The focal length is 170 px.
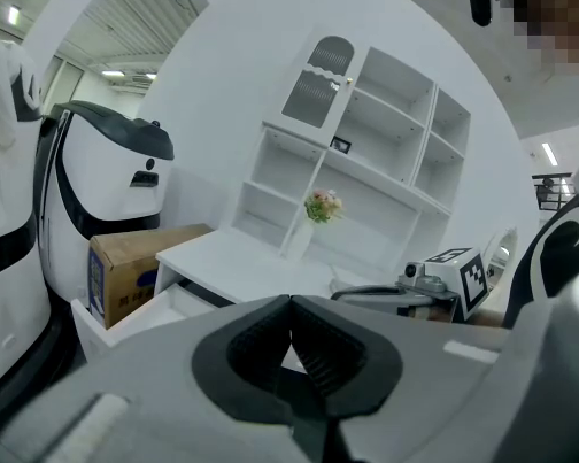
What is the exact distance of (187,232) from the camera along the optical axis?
767mm

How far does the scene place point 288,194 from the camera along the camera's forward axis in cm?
94.8

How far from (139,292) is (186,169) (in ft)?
2.64

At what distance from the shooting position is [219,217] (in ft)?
3.35

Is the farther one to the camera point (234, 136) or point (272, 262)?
point (234, 136)

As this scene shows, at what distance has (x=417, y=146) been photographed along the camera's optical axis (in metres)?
0.66

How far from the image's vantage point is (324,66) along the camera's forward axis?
1.923 feet

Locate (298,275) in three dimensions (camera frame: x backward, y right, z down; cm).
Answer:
(-68.1, 3.4, 17.4)

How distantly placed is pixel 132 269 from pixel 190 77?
1317 mm

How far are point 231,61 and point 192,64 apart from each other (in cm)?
33.1

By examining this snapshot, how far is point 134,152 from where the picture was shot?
503 millimetres

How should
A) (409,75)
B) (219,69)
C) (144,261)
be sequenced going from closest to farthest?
(144,261)
(409,75)
(219,69)

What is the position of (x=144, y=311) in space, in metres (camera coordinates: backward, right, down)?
(-0.348, -0.363, 0.212)

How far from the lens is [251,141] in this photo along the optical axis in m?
0.93

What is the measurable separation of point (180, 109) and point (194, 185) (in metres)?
0.57

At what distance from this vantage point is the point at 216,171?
974 mm

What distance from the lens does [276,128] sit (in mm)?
661

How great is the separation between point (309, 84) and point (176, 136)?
36.47 inches

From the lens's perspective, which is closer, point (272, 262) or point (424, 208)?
point (272, 262)

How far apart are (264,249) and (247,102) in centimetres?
89.4

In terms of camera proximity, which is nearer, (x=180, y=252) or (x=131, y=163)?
(x=180, y=252)

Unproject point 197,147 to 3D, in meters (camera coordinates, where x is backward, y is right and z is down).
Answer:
(-0.953, -0.597, -0.526)

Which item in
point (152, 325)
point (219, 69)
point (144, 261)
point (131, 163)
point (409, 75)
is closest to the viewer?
point (152, 325)
